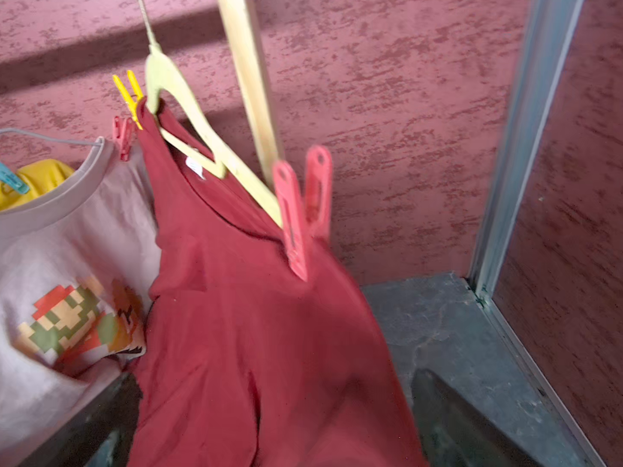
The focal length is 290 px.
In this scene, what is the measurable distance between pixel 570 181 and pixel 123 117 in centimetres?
59.8

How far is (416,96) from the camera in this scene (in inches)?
16.49

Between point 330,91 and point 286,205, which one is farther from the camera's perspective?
point 330,91

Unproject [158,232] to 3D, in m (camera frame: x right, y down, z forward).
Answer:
(-0.209, -0.001, 0.365)

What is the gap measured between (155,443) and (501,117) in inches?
25.16

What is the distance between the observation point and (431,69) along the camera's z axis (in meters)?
0.401

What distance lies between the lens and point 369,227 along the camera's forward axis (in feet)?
1.777

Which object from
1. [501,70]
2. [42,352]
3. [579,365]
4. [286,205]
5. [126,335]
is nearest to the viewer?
[286,205]

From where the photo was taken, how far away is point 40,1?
29.1cm

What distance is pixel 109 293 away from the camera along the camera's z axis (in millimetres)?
332

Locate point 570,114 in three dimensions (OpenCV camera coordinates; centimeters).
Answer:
(30.7, -13.5, 39.3)

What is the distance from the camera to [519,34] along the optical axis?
393 millimetres

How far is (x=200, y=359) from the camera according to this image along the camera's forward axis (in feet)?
1.249

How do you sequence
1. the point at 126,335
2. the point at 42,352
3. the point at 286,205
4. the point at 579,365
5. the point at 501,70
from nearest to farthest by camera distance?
the point at 286,205
the point at 42,352
the point at 126,335
the point at 501,70
the point at 579,365

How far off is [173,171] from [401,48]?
31.8 cm

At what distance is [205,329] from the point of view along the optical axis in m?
0.367

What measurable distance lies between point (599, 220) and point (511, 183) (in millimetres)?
122

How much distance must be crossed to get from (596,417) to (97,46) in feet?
2.565

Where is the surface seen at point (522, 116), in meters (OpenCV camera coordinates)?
(0.279, -0.148, 0.430)

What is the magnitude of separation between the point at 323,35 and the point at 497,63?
0.233m

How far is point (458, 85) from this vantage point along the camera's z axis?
1.377 feet

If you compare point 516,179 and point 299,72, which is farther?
point 516,179

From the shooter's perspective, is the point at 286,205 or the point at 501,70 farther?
the point at 501,70
